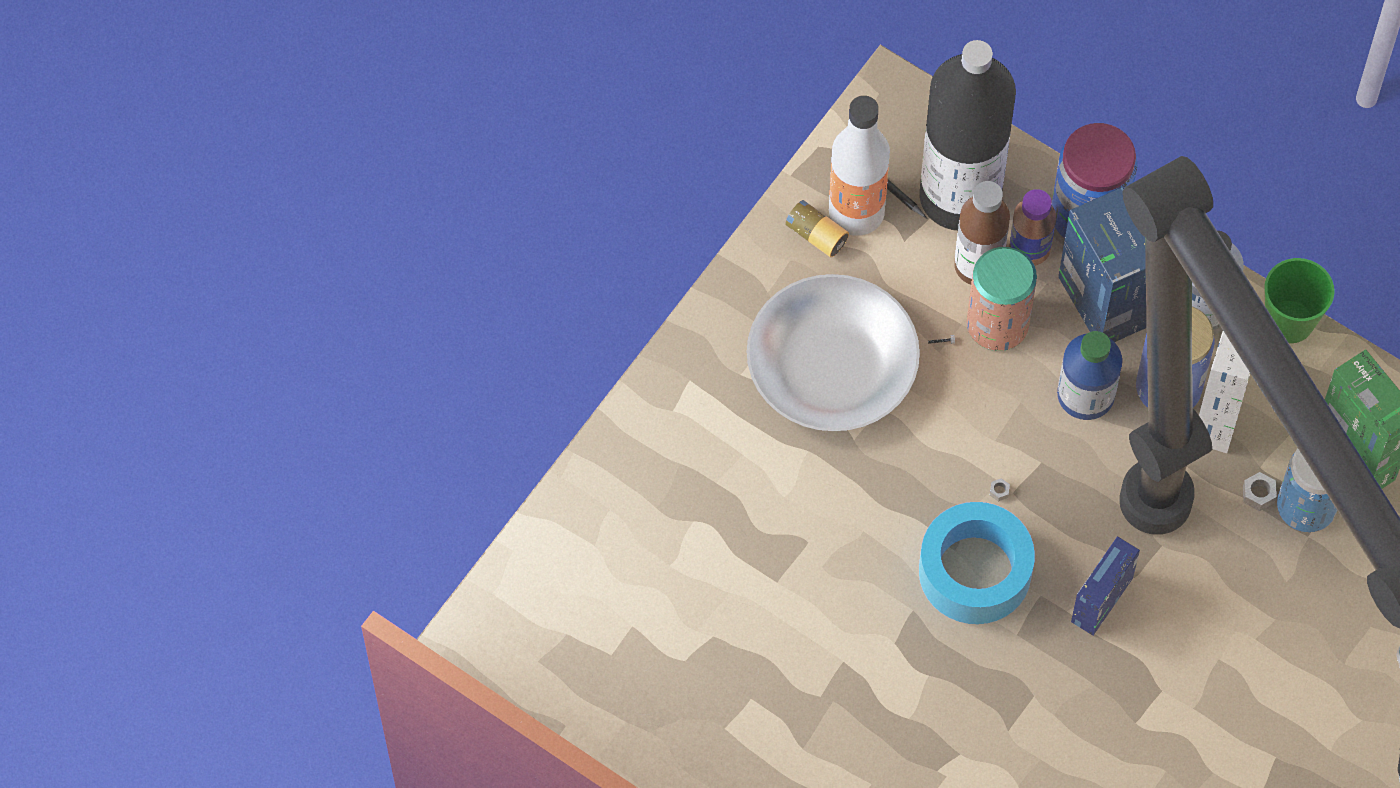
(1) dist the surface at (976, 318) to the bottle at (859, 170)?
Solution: That's roughly 0.20 meters.
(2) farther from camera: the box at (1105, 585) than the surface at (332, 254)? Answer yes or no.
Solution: no
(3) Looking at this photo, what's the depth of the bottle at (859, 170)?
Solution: 4.30 meters from the camera.
